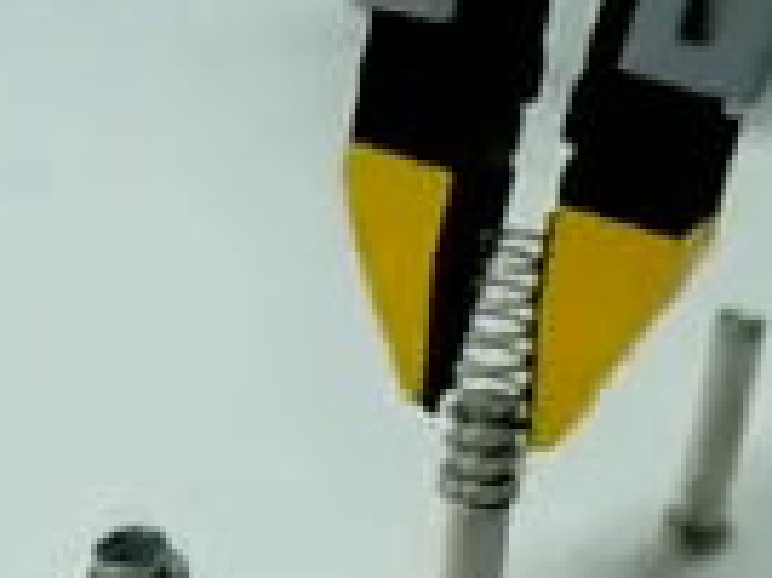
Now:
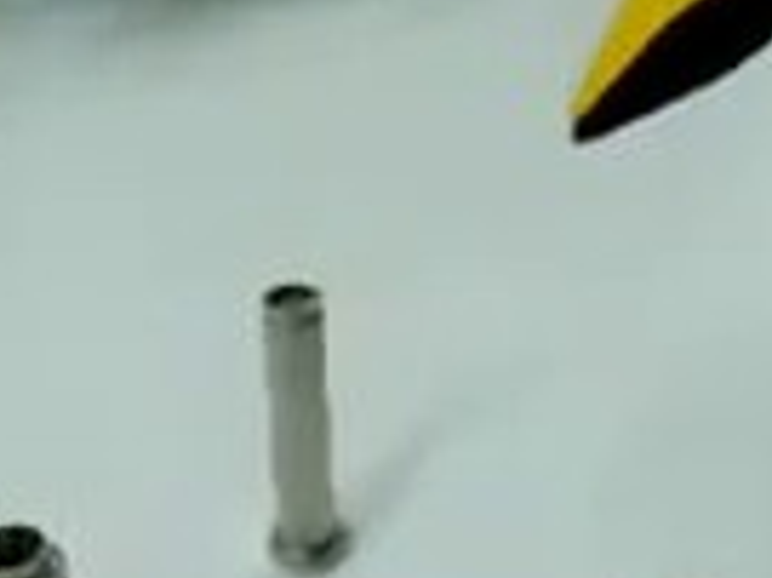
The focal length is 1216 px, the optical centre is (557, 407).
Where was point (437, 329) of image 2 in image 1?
out of view
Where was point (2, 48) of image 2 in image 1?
hidden
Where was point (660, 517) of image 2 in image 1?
out of view
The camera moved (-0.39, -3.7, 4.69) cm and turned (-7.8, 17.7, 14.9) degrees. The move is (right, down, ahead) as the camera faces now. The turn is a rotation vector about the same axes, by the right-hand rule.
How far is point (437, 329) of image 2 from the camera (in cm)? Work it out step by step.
Match in image 1: out of view, so can't triangulate
Depth ≈ 33.4 cm
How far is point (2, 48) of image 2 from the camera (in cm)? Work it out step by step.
Match in image 1: hidden, so can't triangulate
Depth ≈ 53.9 cm
